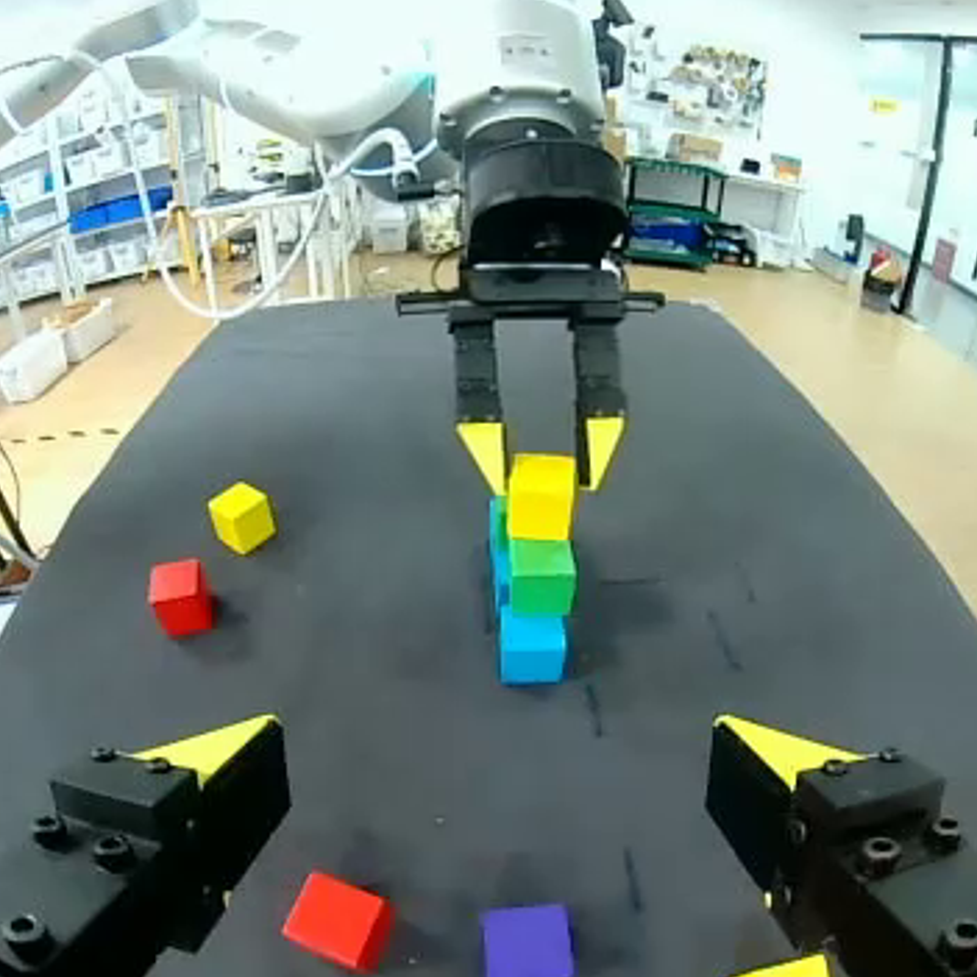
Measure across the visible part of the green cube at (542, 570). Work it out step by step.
True size ≈ 3.5 cm
Edge pixels: (542, 541), (542, 613)
Size in the image = 613 - 541 = 72 px
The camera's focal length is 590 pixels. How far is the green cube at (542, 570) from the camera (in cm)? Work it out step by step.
Distance = focal length × true size / size in the image = 590 × 3.5 / 72 = 28.7 cm
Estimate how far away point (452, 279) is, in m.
3.251
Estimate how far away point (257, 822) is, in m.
0.091
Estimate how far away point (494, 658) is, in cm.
30.5
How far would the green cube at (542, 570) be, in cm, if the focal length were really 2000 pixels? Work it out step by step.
Distance = focal length × true size / size in the image = 2000 × 3.5 / 72 = 97.2 cm
